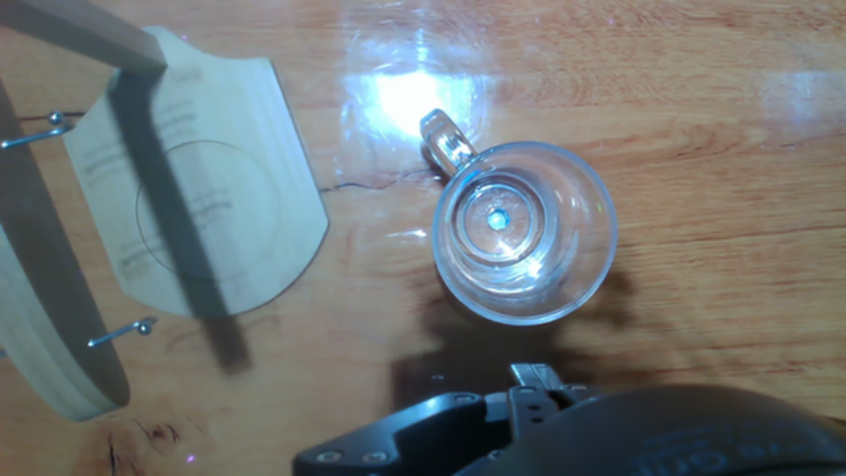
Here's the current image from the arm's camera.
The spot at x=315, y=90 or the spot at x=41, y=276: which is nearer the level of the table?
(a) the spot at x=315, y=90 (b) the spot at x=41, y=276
a
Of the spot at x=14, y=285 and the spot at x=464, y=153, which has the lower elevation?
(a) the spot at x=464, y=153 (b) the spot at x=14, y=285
a
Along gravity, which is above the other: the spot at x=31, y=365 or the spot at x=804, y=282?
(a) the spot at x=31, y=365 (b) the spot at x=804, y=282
a
